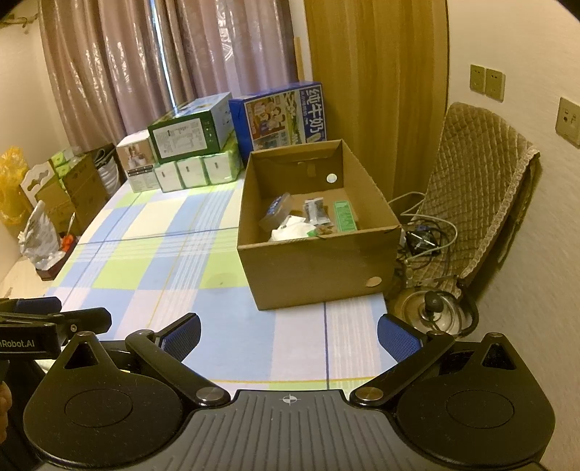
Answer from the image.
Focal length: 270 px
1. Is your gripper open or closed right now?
Your gripper is open.
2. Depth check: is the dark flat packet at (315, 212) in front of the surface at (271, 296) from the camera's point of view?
No.
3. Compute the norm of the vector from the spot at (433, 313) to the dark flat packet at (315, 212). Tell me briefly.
Around 334 millimetres.
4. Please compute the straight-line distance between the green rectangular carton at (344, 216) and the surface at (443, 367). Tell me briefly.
Straight line: 418 millimetres.
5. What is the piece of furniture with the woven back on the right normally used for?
Sitting on
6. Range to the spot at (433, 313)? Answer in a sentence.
It's 511 millimetres away.
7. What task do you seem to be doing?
Packing or unpacking a cardboard box
